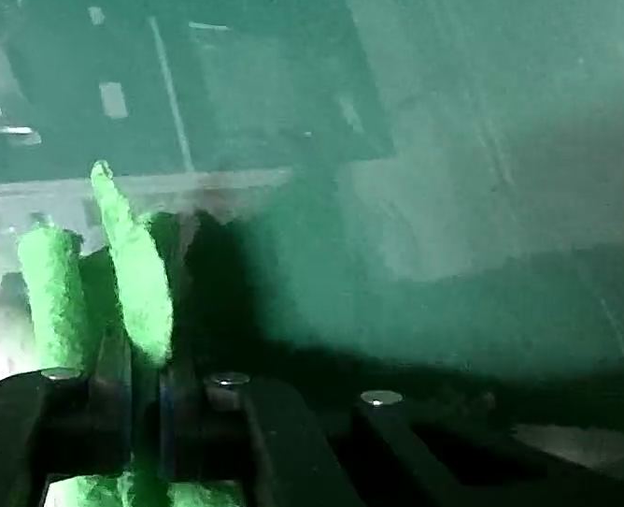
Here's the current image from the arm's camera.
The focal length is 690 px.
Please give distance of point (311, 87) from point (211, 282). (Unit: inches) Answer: 2.5 inches
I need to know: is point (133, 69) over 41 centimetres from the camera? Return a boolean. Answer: false
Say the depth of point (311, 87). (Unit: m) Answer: It's roughly 0.155 metres from the lens.
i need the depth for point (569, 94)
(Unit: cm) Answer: I'd say 11.2 centimetres.
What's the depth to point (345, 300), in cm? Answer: Close to 15.5 centimetres.
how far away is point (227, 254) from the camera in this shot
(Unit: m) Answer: It's 0.184 metres away.
